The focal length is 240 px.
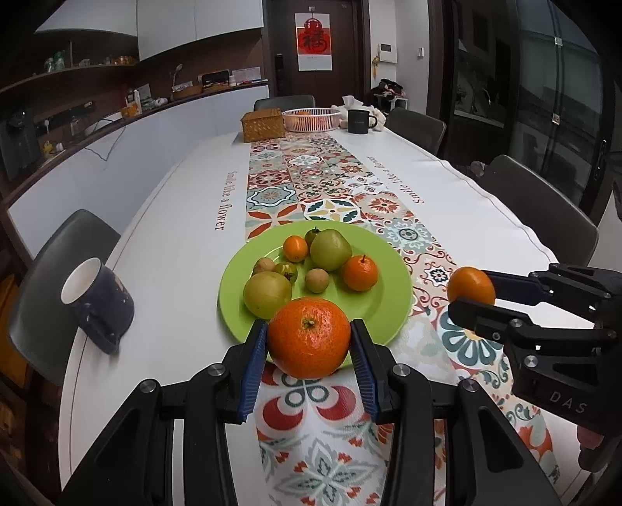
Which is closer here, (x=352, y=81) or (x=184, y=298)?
(x=184, y=298)

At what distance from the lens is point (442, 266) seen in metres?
0.298

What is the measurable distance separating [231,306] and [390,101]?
7.168 ft

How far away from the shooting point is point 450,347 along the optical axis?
0.212m

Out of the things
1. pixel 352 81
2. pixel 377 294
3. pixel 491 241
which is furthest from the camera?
pixel 352 81

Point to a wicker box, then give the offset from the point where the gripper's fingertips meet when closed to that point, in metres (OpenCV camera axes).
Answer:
(262,124), offset (-0.167, -0.552, 0.632)

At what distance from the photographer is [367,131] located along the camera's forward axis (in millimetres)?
825

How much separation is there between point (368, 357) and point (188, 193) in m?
0.568

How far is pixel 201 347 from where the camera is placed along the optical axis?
22.9 cm

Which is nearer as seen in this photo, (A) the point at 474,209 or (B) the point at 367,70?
(A) the point at 474,209

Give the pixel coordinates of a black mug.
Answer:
[359, 120]

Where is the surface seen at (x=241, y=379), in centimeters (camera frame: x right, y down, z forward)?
(-2.4, 4.0, 7.5)

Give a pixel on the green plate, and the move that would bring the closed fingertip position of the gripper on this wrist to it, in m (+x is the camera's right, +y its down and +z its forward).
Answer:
(388, 307), offset (0.085, 0.010, 0.109)

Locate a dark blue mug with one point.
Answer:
[99, 302]

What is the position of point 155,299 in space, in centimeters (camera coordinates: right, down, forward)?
(-21.1, 4.8, 27.9)

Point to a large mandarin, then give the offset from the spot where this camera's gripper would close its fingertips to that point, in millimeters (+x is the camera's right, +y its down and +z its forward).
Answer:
(309, 336), offset (1, -3, -29)

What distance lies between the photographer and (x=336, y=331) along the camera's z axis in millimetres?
106

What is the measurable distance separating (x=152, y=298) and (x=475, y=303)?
355 mm

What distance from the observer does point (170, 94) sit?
1.455 m

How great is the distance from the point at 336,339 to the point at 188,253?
318 millimetres

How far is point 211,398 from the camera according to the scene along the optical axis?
0.206ft

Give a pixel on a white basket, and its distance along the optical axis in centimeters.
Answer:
[311,119], 79.8 centimeters

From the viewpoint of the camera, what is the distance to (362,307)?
252 mm
